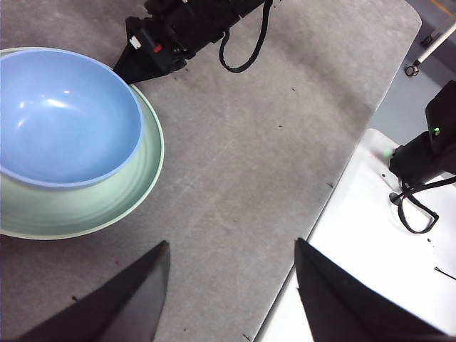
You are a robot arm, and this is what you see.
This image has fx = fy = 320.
Operator: Give the sideways, vertical and forward/back distances from the fingertips to the bowl at (x=64, y=117). Use centimetres. Round it.
Robot: Left: 16 cm, then up: 1 cm, then forward: 20 cm
Operator: How far to the side of the end effector does the plate at (x=106, y=206) lie? Use centimetres. Round it.
Robot: Left: 11 cm
Operator: If the hand keeps moving straight where it points, how far until the fingertips are level with the plate at (x=106, y=206)? Use centimetres. Round it.
Robot: ~16 cm
